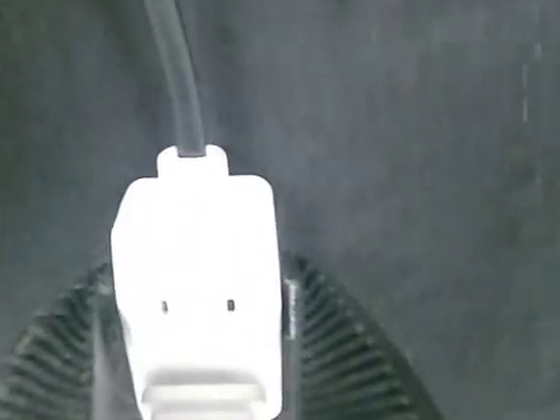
Operator: What's farther from the viewpoint: the spot at pixel (552, 412) or the spot at pixel (403, 9)?
Options: the spot at pixel (552, 412) | the spot at pixel (403, 9)
Robot: the spot at pixel (552, 412)
Operator: depth from camera for the white connector at (194, 322)
Options: 7.8 cm | 5.3 cm | 11.4 cm
Robot: 11.4 cm
Operator: What is the distance between the camera and the spot at pixel (375, 377)?
Options: 4.7 cm | 9.6 cm | 2.3 cm | 1.1 cm
Robot: 9.6 cm
Operator: Straight-line distance, the white connector at (194, 322) to the spot at pixel (315, 40)?
Options: 6.4 cm | 4.5 cm | 3.1 cm
Robot: 6.4 cm
Operator: Could you estimate how far the spot at pixel (504, 92) is from the camera?
Options: 13.1 cm | 24.1 cm | 3.9 cm | 7.1 cm
Robot: 13.1 cm
Operator: Estimate the distance from the camera to the spot at pixel (276, 92).
Options: 24.3 cm | 45.6 cm | 13.0 cm
Robot: 13.0 cm
